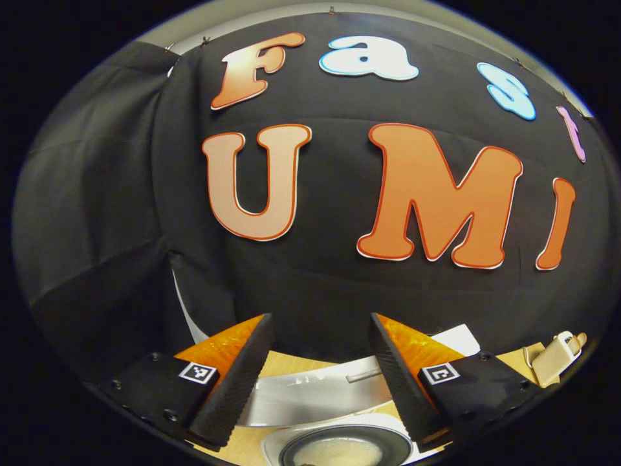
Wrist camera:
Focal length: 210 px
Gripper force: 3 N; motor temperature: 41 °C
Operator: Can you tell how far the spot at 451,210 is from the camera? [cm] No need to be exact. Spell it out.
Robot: Thirty-four centimetres.
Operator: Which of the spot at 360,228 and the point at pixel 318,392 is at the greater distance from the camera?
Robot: The spot at 360,228.
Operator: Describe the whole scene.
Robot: A wide-angle view shows two dark gripper fingers with orange parts and small square markers above a light wooden surface. A silvery curved object and a round dark-rimmed object are near the bottom. Behind them hangs a black cloth with large colourful letters reading "Fast UMI".
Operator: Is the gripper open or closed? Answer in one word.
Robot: Open
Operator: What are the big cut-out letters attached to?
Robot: A black cloth backdrop
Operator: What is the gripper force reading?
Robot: The gripper force reading is 3 N.
